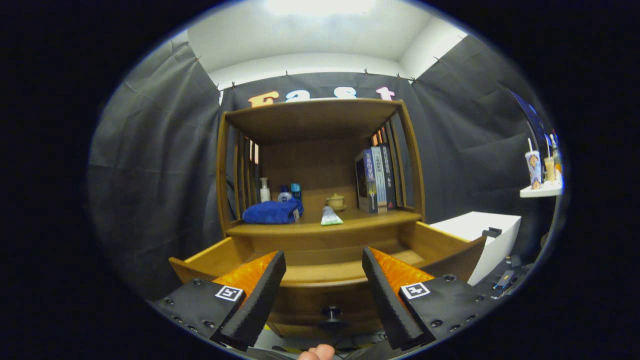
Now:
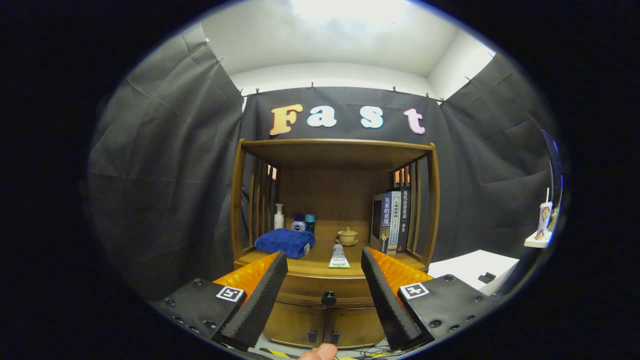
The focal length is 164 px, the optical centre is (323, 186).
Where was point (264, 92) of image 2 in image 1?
[240, 84]
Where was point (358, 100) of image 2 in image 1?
[331, 83]
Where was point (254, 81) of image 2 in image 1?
[230, 76]
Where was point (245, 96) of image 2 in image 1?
[221, 90]
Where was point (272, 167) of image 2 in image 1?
[254, 143]
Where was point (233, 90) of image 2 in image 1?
[210, 85]
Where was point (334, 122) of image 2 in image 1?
hidden
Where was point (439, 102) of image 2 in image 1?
[410, 81]
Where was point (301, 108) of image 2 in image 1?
[277, 94]
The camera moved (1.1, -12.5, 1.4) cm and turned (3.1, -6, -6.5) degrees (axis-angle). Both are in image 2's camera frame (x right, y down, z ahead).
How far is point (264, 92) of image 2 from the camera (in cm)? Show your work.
In image 1: (240, 84)
Lens distortion: too large to triangulate
Depth ~ 139.7 cm
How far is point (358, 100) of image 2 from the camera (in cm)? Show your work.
In image 1: (331, 83)
Lens distortion: too large to triangulate
Depth ~ 125.9 cm
